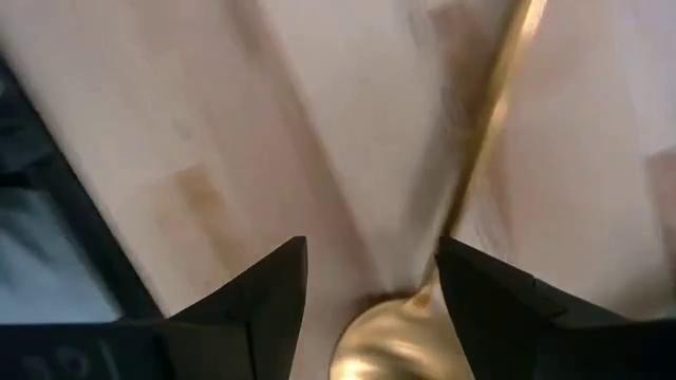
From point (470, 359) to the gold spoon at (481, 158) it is 0.058 meters.
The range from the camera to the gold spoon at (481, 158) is 0.108 meters.
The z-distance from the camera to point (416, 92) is 0.106 meters.
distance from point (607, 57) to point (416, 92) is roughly 0.053 meters
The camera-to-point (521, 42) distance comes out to 0.097 meters.
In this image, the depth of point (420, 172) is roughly 0.113 meters.
